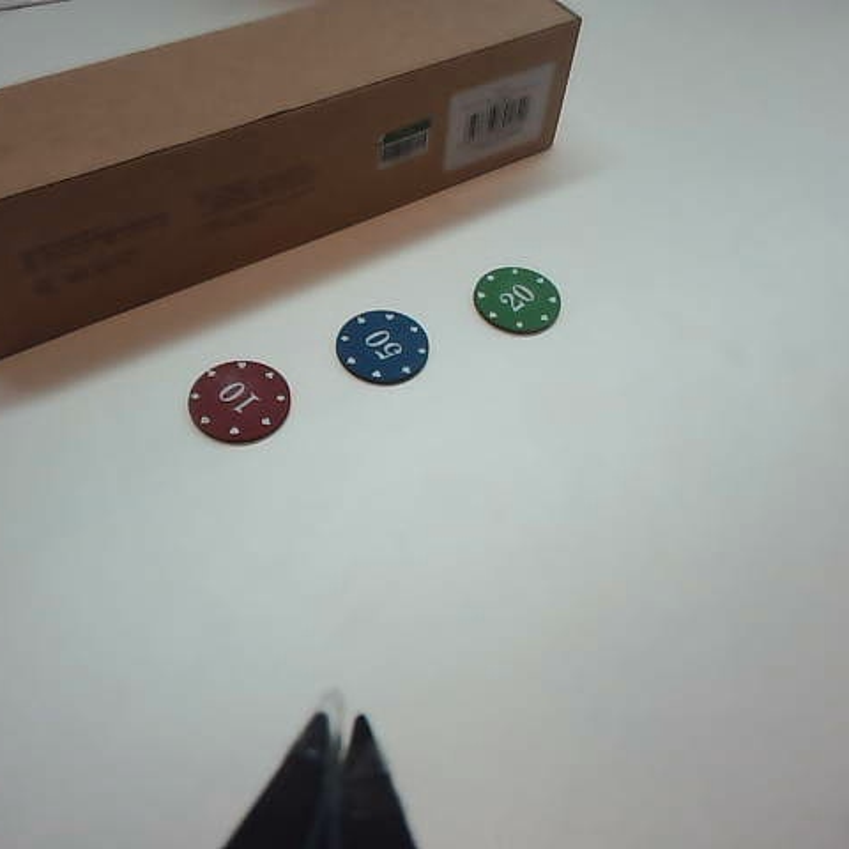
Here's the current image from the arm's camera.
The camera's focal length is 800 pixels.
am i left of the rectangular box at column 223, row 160 no
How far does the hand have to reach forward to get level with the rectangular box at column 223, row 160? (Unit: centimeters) 25.4 cm
